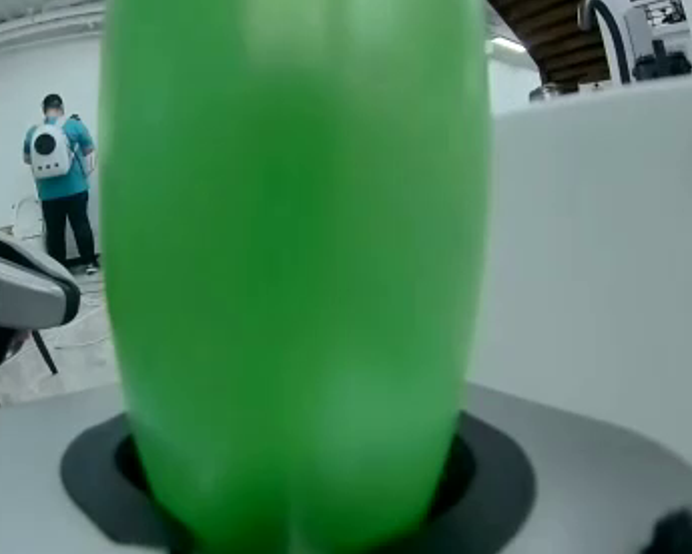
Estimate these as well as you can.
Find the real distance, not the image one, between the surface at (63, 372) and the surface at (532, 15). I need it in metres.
Around 5.49 m
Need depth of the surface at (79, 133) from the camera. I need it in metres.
Around 1.77 m
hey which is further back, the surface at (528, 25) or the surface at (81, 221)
The surface at (528, 25)
